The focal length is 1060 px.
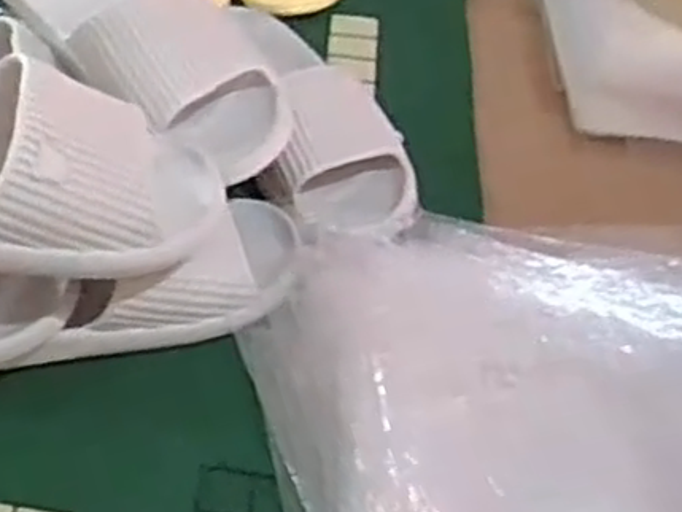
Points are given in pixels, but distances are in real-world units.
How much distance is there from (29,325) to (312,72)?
0.27 meters

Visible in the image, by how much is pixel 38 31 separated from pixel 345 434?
340mm

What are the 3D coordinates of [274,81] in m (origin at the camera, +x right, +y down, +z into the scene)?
(-0.046, -0.113, 0.688)

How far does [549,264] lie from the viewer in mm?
709

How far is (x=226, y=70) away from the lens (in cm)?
68.2

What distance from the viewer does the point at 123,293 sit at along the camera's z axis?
601mm

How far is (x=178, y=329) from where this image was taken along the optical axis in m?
0.62

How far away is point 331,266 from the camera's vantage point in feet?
2.18

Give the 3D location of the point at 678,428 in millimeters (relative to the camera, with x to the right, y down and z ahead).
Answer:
(168, 89, 609)

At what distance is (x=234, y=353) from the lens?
0.62m

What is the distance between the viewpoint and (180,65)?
669mm

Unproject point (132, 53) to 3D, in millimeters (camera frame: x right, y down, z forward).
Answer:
(-133, -128, 655)

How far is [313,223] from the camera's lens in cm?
68.2

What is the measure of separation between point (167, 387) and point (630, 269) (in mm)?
308

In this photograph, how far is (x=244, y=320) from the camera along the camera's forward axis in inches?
24.92
